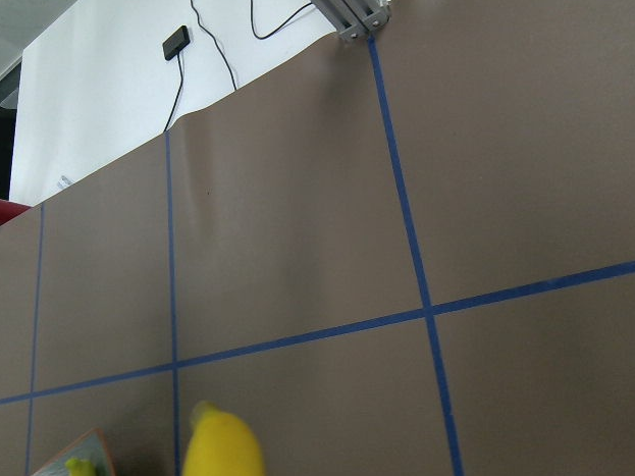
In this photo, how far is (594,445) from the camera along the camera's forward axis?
0.405m

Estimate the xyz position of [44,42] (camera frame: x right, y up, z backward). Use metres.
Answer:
(-0.842, 0.604, -1.442)

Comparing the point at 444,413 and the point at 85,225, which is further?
the point at 85,225

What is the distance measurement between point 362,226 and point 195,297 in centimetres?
29.4

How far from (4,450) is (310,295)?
0.765 metres

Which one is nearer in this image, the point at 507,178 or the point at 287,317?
the point at 507,178

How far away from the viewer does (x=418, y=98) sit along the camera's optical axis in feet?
1.849

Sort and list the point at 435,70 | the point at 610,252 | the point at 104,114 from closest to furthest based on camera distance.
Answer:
the point at 610,252 < the point at 435,70 < the point at 104,114

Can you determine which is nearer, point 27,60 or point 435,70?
point 435,70

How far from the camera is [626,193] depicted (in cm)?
42.6

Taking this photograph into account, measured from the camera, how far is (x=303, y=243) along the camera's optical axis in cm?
61.7

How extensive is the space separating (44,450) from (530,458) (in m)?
0.821

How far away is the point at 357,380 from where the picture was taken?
53.8cm

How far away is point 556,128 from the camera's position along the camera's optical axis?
0.470m

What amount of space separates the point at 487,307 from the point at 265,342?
0.289m

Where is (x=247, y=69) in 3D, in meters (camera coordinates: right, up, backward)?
(-0.135, 0.324, -0.904)

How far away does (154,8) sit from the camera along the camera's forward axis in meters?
1.131

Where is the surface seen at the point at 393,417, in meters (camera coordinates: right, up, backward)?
(0.082, -0.193, -0.507)

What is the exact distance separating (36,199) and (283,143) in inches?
36.70

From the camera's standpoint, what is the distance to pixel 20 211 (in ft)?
3.934

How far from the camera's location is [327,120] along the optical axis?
63.2cm

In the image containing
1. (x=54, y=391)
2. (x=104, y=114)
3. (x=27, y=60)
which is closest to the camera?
(x=54, y=391)

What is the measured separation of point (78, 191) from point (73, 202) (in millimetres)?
26
